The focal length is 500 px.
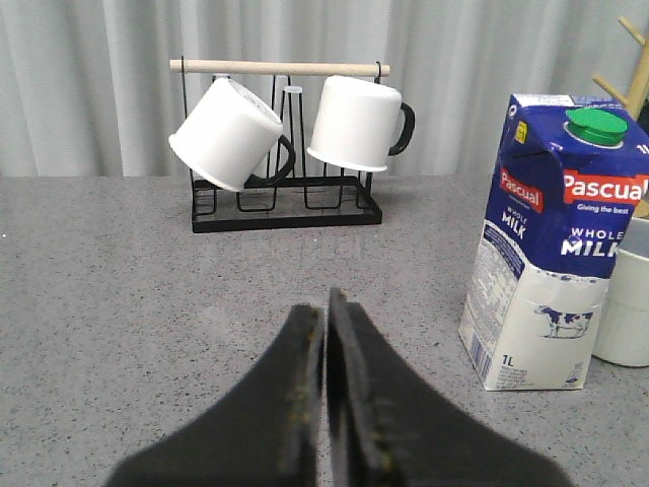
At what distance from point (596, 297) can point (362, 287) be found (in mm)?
217

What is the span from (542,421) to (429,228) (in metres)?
0.297

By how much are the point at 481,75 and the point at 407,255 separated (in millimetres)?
345

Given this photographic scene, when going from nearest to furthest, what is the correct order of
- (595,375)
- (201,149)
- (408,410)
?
(408,410), (595,375), (201,149)

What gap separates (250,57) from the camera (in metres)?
0.688

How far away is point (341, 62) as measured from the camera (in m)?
0.696

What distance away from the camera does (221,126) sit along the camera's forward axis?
1.627ft

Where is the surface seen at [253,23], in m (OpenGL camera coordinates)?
(-0.097, 0.263, -0.667)

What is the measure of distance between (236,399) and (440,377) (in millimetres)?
339

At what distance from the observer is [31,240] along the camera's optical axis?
1.761 feet

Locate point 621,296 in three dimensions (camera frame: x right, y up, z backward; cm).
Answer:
(22.3, -5.7, -37.7)

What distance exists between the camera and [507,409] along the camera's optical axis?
355 millimetres

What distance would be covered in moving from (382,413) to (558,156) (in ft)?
0.871

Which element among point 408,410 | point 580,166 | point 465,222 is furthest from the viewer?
point 465,222

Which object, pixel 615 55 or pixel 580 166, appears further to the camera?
pixel 615 55

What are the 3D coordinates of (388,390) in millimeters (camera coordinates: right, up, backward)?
(9, -25, -73)

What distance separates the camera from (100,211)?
0.610m

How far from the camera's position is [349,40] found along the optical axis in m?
0.682

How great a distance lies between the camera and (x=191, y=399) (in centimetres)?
34.9

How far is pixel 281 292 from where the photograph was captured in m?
0.471

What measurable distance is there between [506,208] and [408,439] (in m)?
0.321

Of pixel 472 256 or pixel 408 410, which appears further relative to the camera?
pixel 472 256

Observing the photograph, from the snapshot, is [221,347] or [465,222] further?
[465,222]
